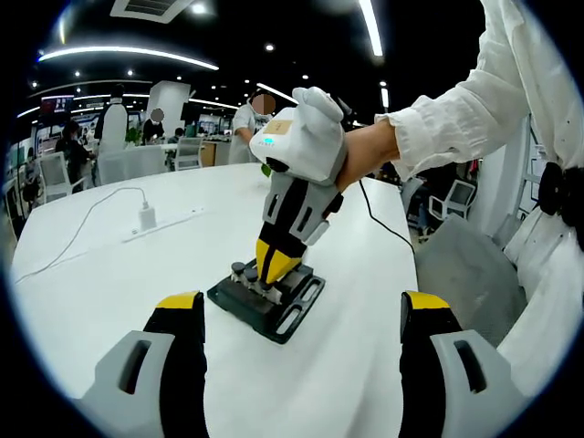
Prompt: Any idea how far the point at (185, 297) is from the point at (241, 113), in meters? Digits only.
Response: 1.81

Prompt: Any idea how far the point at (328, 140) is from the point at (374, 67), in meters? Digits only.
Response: 4.17

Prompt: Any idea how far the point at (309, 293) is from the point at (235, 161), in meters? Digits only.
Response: 1.61

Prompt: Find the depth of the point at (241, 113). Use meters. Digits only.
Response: 1.55

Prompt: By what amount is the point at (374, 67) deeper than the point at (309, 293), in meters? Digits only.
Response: 2.53

